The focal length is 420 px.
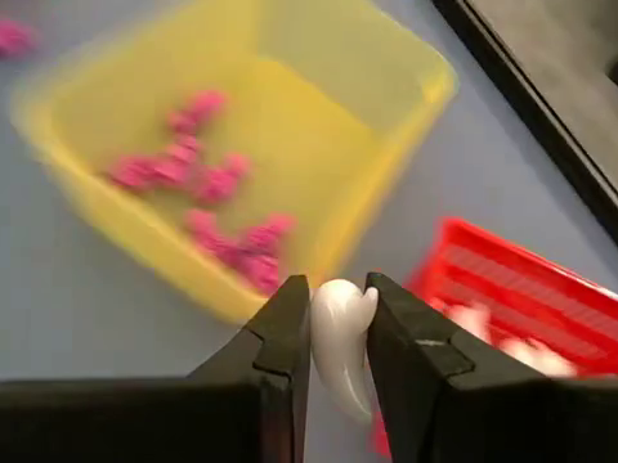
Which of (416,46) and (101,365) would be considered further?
(416,46)

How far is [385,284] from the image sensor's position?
9.8 cm

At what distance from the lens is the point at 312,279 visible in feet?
0.599

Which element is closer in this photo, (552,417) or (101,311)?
(552,417)

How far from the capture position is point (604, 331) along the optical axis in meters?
0.228

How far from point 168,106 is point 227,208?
0.211ft

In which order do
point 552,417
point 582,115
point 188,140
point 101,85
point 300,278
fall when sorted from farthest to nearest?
point 582,115 → point 188,140 → point 101,85 → point 300,278 → point 552,417

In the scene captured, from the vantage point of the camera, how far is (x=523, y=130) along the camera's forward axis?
0.347 meters

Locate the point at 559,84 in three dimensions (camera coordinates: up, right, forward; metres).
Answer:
(0.694, 1.178, 1.998)

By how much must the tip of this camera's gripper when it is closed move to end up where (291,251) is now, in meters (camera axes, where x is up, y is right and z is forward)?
(0.008, -0.017, 0.115)

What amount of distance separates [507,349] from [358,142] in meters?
0.153

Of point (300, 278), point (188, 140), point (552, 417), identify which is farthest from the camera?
point (188, 140)

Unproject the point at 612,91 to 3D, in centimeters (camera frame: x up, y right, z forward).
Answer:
(69.5, 150.6, 211.4)

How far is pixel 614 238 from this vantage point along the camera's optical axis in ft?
1.048

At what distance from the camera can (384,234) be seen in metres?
0.253

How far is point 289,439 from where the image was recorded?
62mm

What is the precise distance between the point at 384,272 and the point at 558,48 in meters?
2.480

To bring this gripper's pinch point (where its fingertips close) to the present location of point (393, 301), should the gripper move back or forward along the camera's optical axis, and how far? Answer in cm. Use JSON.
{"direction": "back", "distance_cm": 2.1}

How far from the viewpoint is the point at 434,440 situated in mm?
67

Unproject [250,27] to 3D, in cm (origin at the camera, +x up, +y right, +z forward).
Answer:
(12.4, -3.6, 25.5)

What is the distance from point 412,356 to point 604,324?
206mm

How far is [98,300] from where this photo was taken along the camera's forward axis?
0.185 metres

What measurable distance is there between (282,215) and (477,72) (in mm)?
248

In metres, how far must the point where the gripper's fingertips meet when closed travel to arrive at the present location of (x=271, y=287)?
0.089

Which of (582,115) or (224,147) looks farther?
(582,115)

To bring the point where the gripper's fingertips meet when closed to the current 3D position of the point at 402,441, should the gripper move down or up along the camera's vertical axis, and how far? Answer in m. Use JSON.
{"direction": "down", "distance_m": 0.022}
